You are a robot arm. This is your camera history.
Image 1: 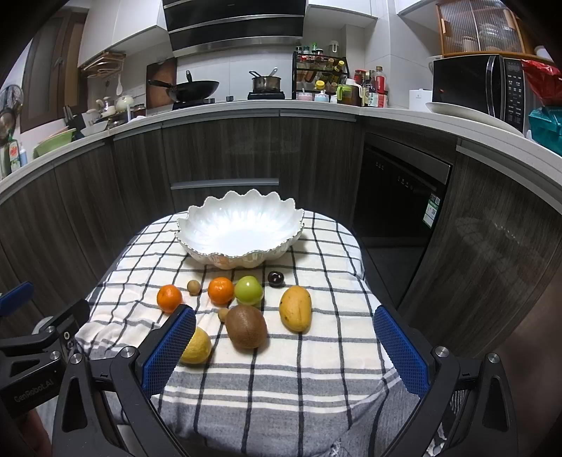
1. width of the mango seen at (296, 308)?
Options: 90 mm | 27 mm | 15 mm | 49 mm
49 mm
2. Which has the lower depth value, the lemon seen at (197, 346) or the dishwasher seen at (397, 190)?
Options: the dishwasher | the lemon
the lemon
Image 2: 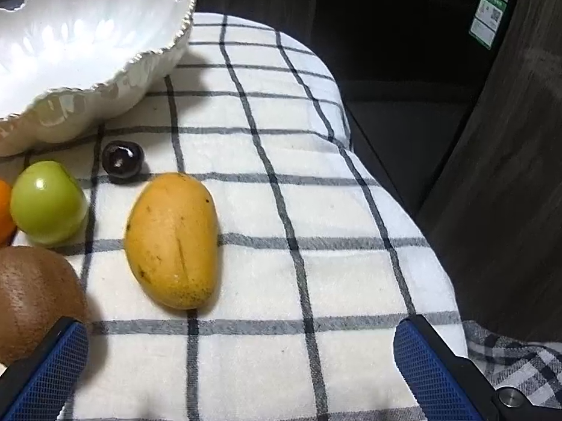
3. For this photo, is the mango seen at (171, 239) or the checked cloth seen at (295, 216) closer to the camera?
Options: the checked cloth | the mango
the mango
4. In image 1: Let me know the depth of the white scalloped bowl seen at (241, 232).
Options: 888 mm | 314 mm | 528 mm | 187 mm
528 mm
